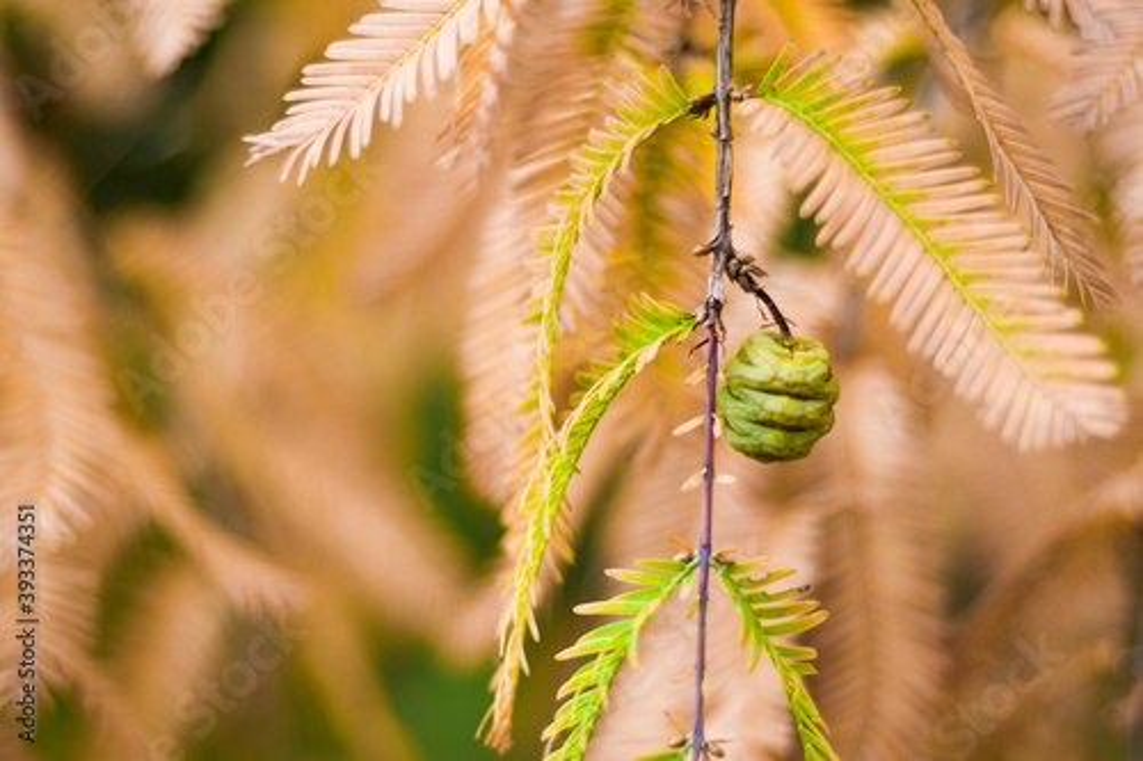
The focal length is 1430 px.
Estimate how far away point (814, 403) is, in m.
0.209
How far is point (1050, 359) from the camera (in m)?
0.197
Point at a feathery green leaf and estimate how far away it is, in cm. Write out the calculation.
Location: (558, 476)
Opposite edges: (490, 737), (645, 298)
Size in pixels = √((645 − 490)² + (737 − 298)²) = 466 px
Actual size ≈ 6.5 cm
Depth = focal length × actual size ÷ size in pixels = 1430 × 6.5 ÷ 466 = 19.9 cm
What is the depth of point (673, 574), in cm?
19.8
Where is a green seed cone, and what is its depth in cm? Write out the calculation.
Location: (778, 396)
Opposite edges: (760, 460), (794, 339)
Size in pixels = √((794 − 760)² + (460 − 339)²) = 126 px
Actual size ≈ 1.8 cm
Depth = focal length × actual size ÷ size in pixels = 1430 × 1.8 ÷ 126 = 20.4 cm
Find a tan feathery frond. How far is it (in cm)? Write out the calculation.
Location: (940, 257)
Opposite edges: (780, 65), (1096, 435)
Size in pixels = √((1096 − 780)² + (435 − 65)²) = 487 px
Actual size ≈ 7.0 cm
Depth = focal length × actual size ÷ size in pixels = 1430 × 7.0 ÷ 487 = 20.6 cm
